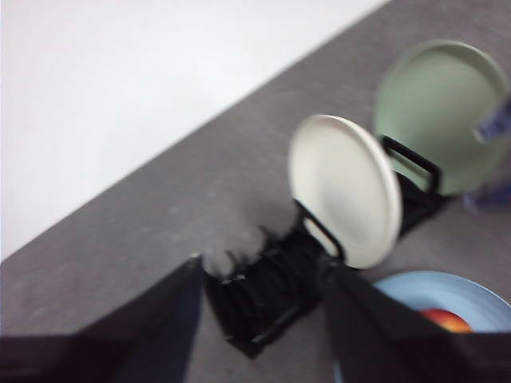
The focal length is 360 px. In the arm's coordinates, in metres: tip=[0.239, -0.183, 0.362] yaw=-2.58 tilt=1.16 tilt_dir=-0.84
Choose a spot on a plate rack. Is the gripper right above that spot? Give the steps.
Plate rack: at (267, 291)
Spot straight below the gripper: below the image
Gap right in the image ≈ -0.115 m
Gap up in the image ≈ 0.179 m
Image right, in the arm's axes = (cos(yaw), sin(yaw)) = (cos(-2.58), sin(-2.58)) = (-0.846, -0.533)
Image up, in the arm's axes = (-sin(yaw), cos(yaw)) = (0.533, -0.846)
Move = gap right · image right + gap up · image up = -0.115 · (-0.846, -0.533) + 0.179 · (0.533, -0.846) = (0.193, -0.090) m
New position = tip + move = (0.239, -0.183) + (0.193, -0.090) = (0.432, -0.273) m
Length of the move = √(0.193² + (-0.090)²) = 0.213 m
Lined up (within 0.02 m)? 0.213 ≥ 0.02, so no
